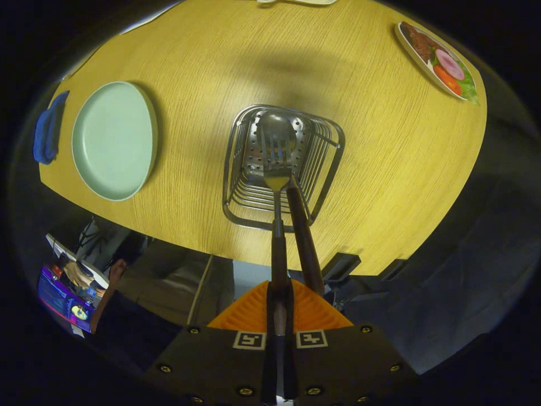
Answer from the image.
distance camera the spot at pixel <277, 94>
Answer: 0.175 meters
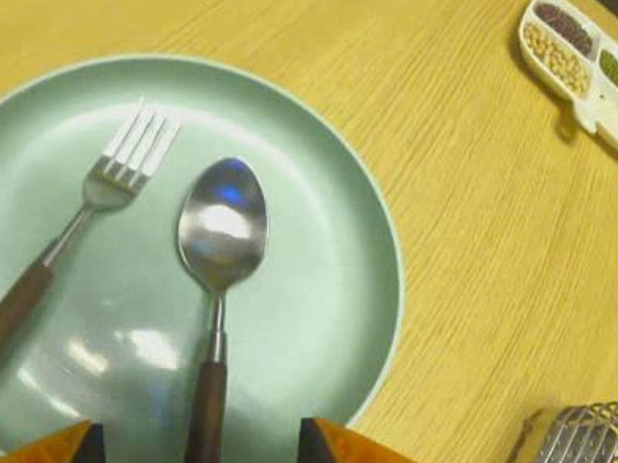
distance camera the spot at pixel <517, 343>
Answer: 0.257 meters
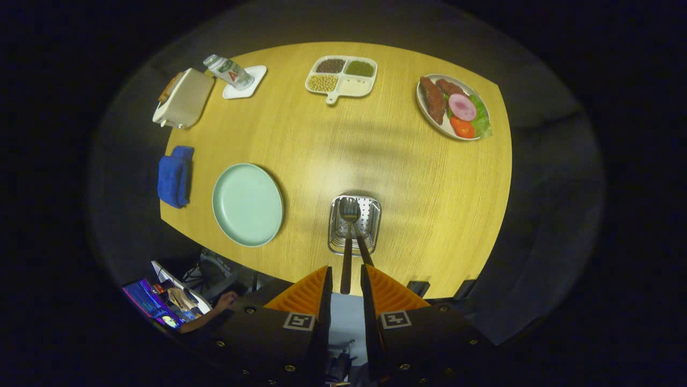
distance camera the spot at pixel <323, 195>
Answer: 0.355 meters
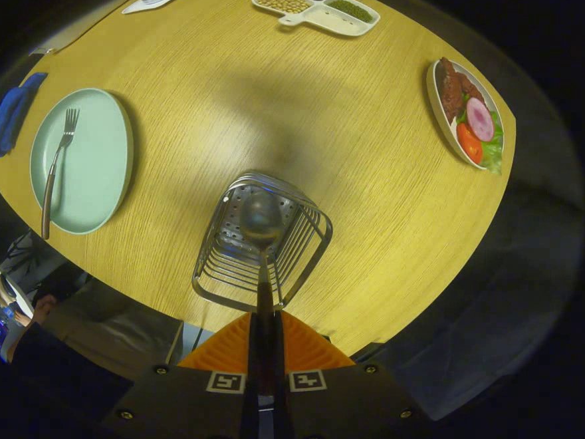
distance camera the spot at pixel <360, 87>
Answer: 0.198 meters
